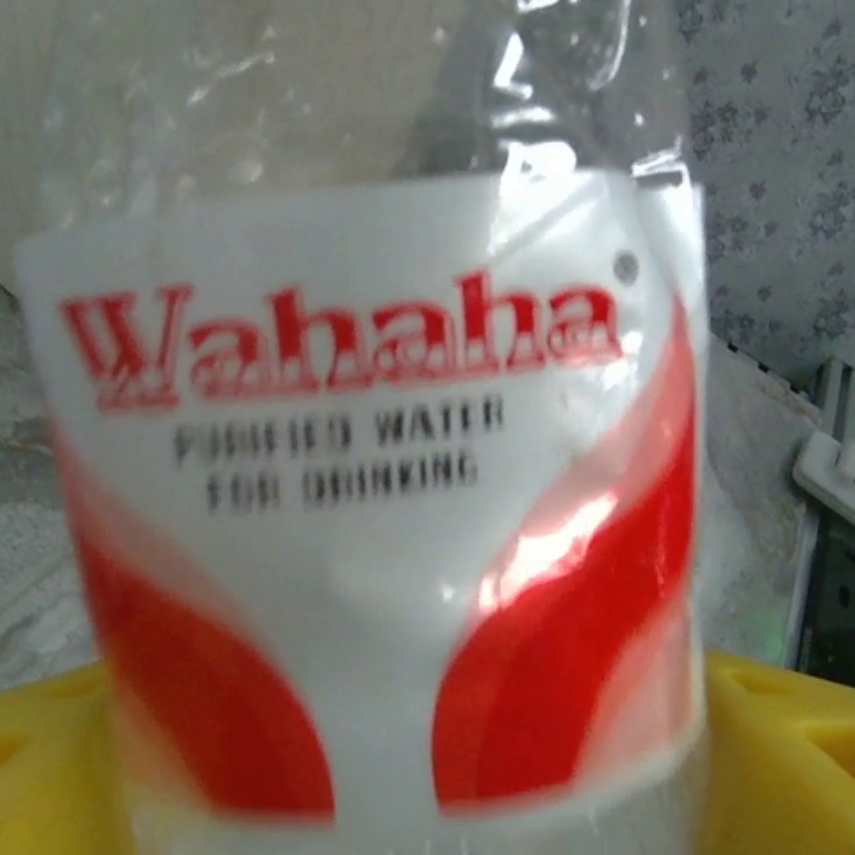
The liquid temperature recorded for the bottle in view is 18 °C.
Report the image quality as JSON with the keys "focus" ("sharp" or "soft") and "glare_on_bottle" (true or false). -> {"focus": "soft", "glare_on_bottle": true}
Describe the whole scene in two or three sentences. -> A clear plastic bottle with a red and white Wahaha purified water label fills most of the view, with yellow gripper parts at the lower left and right edges. Behind it are a pale marbled surface and a grey patterned wall or covering at the upper right. Part of a dark object with a pale piece on it shows at the right edge.
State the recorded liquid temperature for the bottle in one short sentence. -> The recorded liquid temperature is 18 °C.
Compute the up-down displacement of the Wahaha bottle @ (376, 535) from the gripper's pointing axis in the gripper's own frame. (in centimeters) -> 4cm up.
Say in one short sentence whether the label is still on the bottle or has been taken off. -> The label is still on the bottle.
